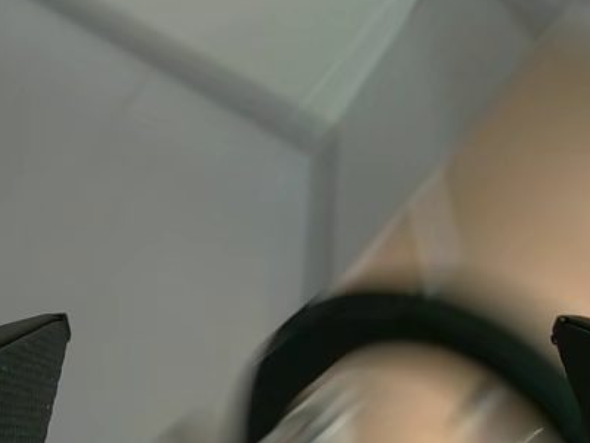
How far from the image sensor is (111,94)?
1.45m

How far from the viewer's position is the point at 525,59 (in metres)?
0.89

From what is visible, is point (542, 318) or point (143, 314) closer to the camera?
point (542, 318)

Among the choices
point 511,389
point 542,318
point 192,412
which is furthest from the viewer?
point 192,412

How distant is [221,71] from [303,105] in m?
0.24

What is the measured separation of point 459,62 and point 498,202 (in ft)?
1.37

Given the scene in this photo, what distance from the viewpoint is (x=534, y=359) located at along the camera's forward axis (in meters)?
0.39

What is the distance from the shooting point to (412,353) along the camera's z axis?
1.440 feet

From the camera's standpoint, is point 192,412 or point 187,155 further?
point 187,155

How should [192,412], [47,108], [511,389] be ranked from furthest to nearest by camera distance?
[47,108] → [192,412] → [511,389]

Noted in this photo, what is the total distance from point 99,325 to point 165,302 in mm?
146

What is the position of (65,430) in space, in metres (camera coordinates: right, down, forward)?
(-0.336, 0.305, 0.795)

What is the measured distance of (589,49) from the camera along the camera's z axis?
75.6 cm

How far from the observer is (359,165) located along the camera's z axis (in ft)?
4.37

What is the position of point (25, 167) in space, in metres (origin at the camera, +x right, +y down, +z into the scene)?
(-0.535, -0.110, 1.120)

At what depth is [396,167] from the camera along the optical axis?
1134 millimetres

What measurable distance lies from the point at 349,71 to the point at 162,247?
0.74 metres

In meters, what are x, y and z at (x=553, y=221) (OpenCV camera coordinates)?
(0.285, 0.001, 0.663)

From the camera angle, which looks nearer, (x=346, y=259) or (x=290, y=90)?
(x=346, y=259)

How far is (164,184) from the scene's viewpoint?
4.283 feet

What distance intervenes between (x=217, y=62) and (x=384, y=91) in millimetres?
485

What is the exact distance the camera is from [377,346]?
45.9 cm

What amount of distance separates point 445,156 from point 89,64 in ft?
3.22
